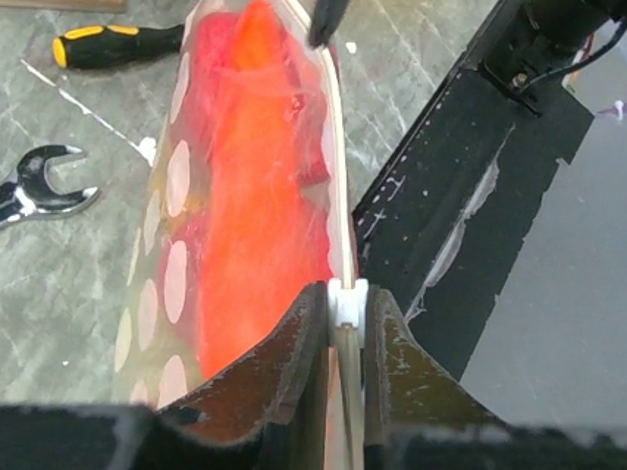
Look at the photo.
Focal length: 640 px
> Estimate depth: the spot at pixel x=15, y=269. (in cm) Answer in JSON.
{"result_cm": 36.2}
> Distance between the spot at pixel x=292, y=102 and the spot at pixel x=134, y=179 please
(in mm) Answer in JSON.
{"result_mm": 229}
